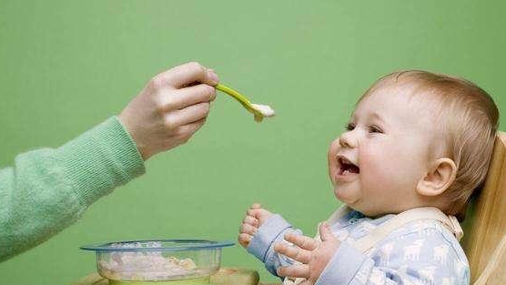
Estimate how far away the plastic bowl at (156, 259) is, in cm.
81.2
